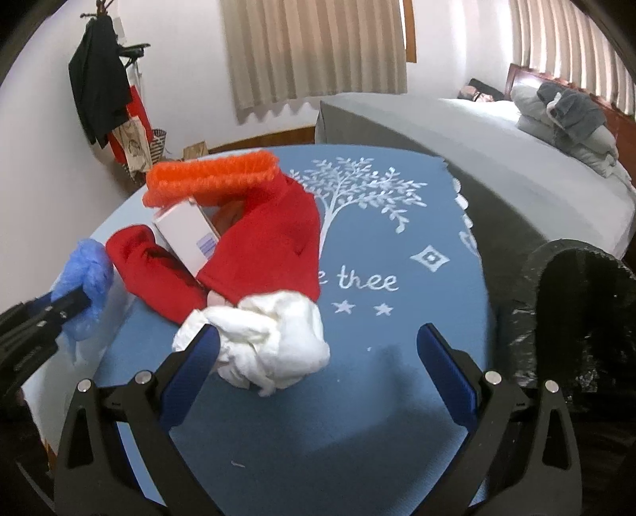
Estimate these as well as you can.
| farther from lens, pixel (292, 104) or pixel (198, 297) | Pixel (292, 104) |
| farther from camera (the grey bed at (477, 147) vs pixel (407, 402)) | The grey bed at (477, 147) |
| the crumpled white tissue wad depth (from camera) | 4.2 inches |
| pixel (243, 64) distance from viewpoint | 54.1 inches |
